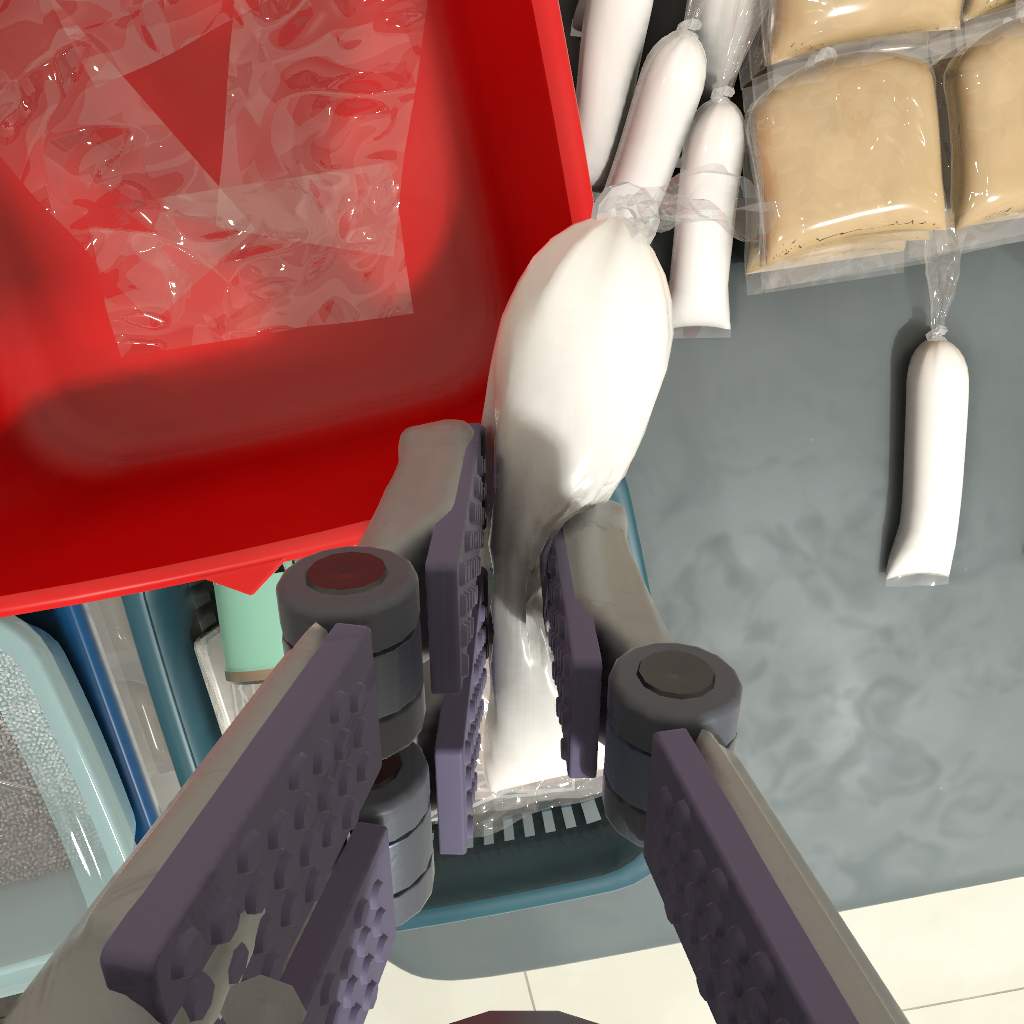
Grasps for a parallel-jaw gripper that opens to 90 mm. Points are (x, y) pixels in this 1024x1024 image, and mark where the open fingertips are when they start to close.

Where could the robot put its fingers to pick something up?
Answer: [[878, 461], [971, 452]]

